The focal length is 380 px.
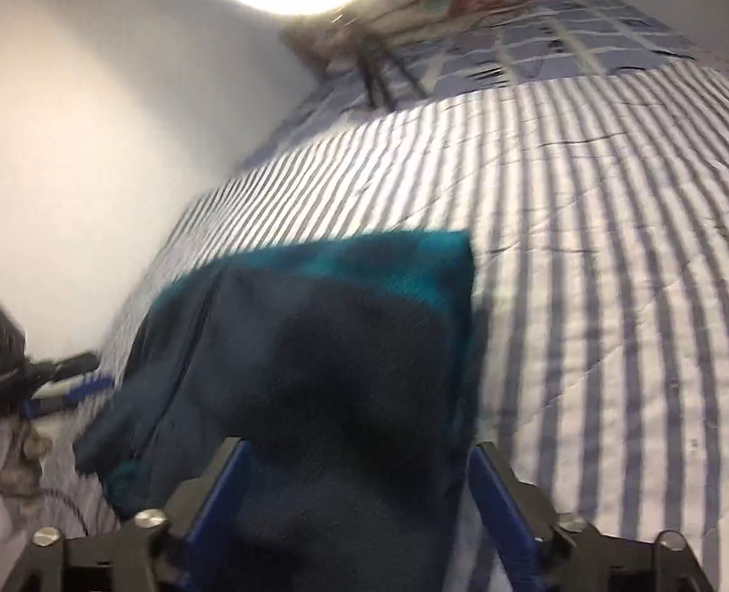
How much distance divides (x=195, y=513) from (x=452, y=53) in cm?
91.6

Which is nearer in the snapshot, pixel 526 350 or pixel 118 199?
pixel 526 350

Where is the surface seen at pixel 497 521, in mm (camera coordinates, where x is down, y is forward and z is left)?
(55, 80, -34)

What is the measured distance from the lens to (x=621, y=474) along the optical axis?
0.121m

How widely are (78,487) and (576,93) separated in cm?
73.4

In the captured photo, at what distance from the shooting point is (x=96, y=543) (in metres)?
0.055

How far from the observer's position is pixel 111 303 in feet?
2.001

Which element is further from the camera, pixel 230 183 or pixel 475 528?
pixel 230 183

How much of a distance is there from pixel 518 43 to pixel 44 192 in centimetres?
94.5

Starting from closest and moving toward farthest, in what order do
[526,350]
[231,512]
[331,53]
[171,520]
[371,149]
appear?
[171,520], [231,512], [526,350], [371,149], [331,53]

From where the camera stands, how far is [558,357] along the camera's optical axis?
0.176m

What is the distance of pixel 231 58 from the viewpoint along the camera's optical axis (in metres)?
0.841

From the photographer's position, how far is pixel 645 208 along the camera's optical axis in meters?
0.213

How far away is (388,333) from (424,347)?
0.017 meters

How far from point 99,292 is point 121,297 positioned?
47 millimetres

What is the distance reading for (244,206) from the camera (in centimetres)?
53.5

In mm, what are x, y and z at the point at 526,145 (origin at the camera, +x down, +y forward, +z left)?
(-148, 326, -155)

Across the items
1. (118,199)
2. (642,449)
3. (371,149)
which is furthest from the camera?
(118,199)

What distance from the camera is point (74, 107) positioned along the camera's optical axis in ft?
1.712

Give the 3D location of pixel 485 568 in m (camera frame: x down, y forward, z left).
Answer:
(0.112, 0.125, -0.053)

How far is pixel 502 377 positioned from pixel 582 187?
0.176 metres

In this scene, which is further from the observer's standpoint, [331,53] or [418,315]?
[331,53]

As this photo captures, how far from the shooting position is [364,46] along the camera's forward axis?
0.486 m
